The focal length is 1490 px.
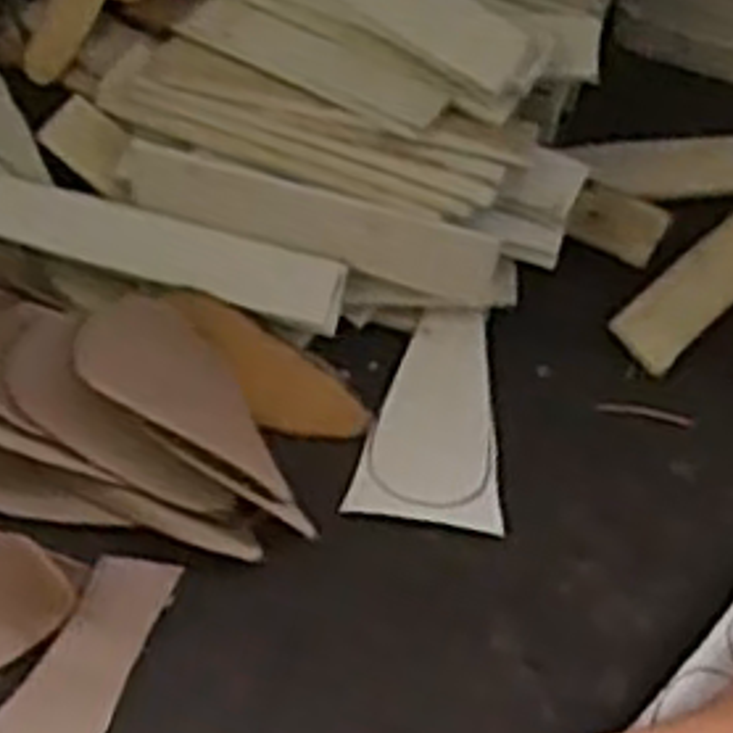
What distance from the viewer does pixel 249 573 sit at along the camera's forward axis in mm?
388

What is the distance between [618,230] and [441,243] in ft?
0.202

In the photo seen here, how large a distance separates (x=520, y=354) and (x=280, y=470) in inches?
3.14

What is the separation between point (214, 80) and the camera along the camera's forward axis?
42.6cm

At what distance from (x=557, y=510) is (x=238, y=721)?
105 mm

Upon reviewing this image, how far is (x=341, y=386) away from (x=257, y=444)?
3.2 cm

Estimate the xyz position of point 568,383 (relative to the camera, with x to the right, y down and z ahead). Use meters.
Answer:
(0.057, 0.005, 0.429)

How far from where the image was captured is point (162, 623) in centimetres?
37.8

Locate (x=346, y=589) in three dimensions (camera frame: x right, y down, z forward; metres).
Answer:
(-0.005, 0.059, 0.392)

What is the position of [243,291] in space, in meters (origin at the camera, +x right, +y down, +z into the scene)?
(-0.035, -0.021, 0.419)

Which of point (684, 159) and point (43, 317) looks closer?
point (43, 317)

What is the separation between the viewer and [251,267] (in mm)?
422

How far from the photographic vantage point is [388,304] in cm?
43.0

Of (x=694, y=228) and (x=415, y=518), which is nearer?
(x=415, y=518)

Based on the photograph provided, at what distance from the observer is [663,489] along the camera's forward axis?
1.365 feet

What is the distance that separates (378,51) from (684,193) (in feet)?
0.337

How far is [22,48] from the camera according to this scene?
0.471m

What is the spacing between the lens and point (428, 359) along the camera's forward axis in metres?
0.426

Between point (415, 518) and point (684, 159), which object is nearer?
point (415, 518)

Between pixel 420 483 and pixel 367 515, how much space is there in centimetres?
1.8

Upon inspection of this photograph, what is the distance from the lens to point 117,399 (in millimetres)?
396
